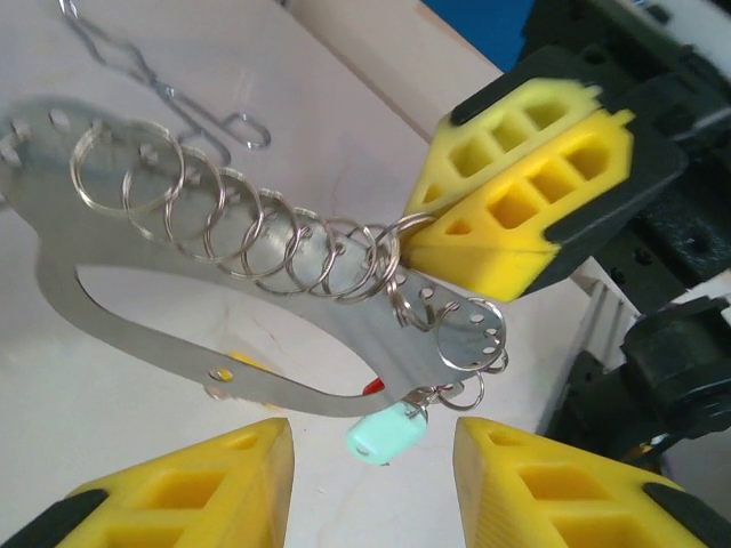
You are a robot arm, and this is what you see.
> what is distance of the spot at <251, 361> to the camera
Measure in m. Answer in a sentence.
Its depth is about 0.287 meters.
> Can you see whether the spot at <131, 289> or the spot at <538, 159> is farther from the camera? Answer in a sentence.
The spot at <131, 289> is further.
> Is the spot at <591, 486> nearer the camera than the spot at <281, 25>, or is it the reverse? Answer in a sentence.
That's the spot at <591, 486>.
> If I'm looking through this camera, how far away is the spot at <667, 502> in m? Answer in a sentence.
The camera is 0.060 meters from the spot at <667, 502>.
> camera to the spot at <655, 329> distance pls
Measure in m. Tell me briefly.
Roughly 0.347 meters from the viewpoint.
